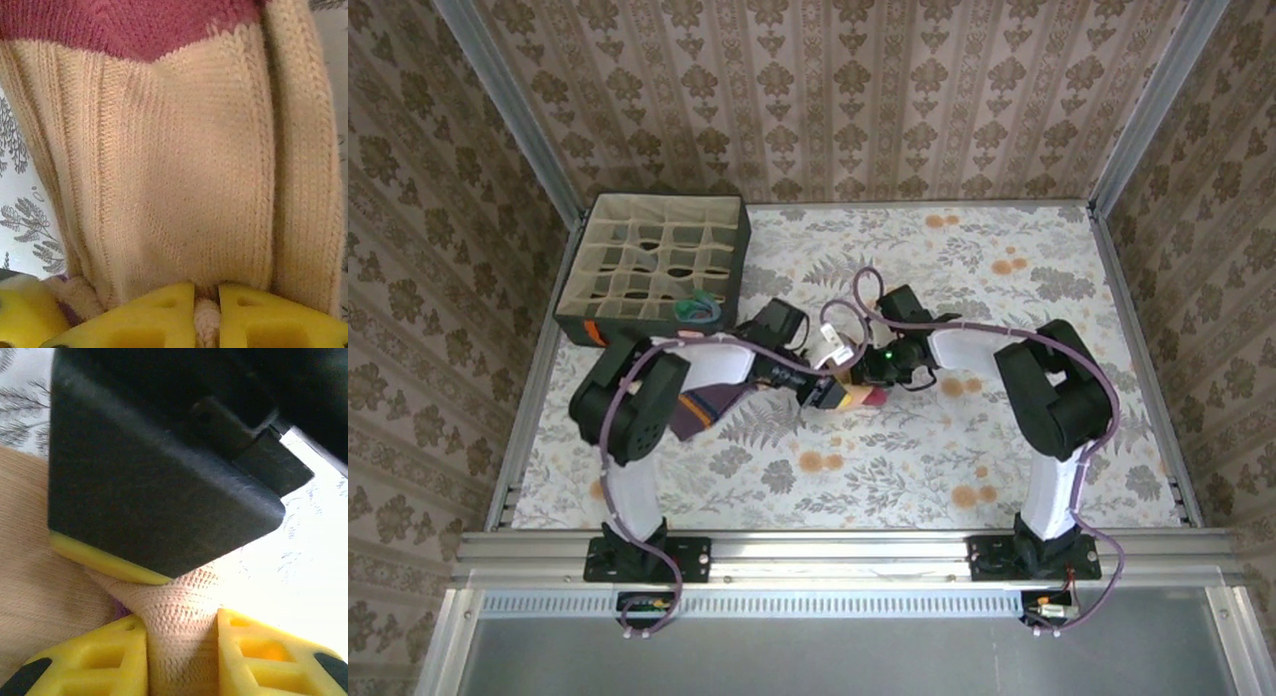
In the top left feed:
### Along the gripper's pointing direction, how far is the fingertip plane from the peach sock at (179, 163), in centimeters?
Still 1.1 cm.

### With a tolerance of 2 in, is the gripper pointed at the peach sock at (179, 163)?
Yes.

